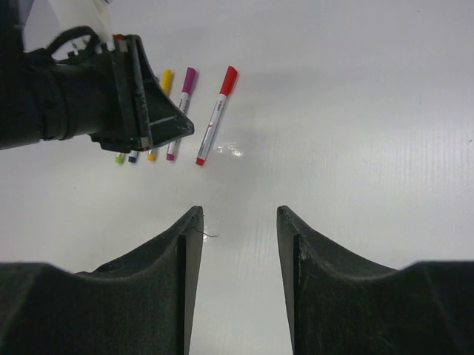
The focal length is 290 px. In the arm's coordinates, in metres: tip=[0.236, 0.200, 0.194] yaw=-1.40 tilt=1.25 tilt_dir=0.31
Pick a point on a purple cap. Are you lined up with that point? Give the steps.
Purple cap: at (191, 72)
Spot straight below the gripper: (306, 246)
Offset right in the picture: about -0.142 m
Offset up in the picture: about 0.249 m
Picture right, in the arm's axes = (cos(yaw), sin(yaw)) = (cos(-1.40), sin(-1.40)) = (0.170, -0.985)
Picture up, in the arm's axes = (-sin(yaw), cos(yaw)) = (0.985, 0.170)
Move = offset right * picture right + offset up * picture up = -0.142 * (0.170, -0.985) + 0.249 * (0.985, 0.170) = (0.221, 0.182) m
New position = tip + move = (0.236, 0.200) + (0.221, 0.182) = (0.457, 0.382) m
Length of the move = sqrt(0.221^2 + 0.182^2) = 0.286 m
Lined up (within 0.02 m)? 0.286 >= 0.02, so no
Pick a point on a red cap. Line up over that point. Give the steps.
Red cap: at (231, 75)
Spot straight below the gripper: (306, 246)
Offset right in the picture: about -0.081 m
Offset up in the picture: about 0.226 m
Picture right, in the arm's axes = (cos(yaw), sin(yaw)) = (cos(-1.40), sin(-1.40)) = (0.170, -0.985)
Picture up, in the arm's axes = (-sin(yaw), cos(yaw)) = (0.985, 0.170)
Move = offset right * picture right + offset up * picture up = -0.081 * (0.170, -0.985) + 0.226 * (0.985, 0.170) = (0.209, 0.118) m
New position = tip + move = (0.236, 0.200) + (0.209, 0.118) = (0.445, 0.318) m
Length of the move = sqrt(0.209^2 + 0.118^2) = 0.240 m
Lined up to begin with (within 0.02 m)? 0.240 >= 0.02, so no
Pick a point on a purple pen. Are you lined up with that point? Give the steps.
Purple pen: at (172, 151)
Spot straight below the gripper: (306, 246)
Offset right in the picture: about -0.168 m
Offset up in the picture: about 0.130 m
Picture right, in the arm's axes = (cos(yaw), sin(yaw)) = (cos(-1.40), sin(-1.40)) = (0.170, -0.985)
Picture up, in the arm's axes = (-sin(yaw), cos(yaw)) = (0.985, 0.170)
Move = offset right * picture right + offset up * picture up = -0.168 * (0.170, -0.985) + 0.130 * (0.985, 0.170) = (0.099, 0.188) m
New position = tip + move = (0.236, 0.200) + (0.099, 0.188) = (0.335, 0.388) m
Length of the move = sqrt(0.099^2 + 0.188^2) = 0.212 m
Lined up (within 0.02 m)? 0.212 >= 0.02, so no
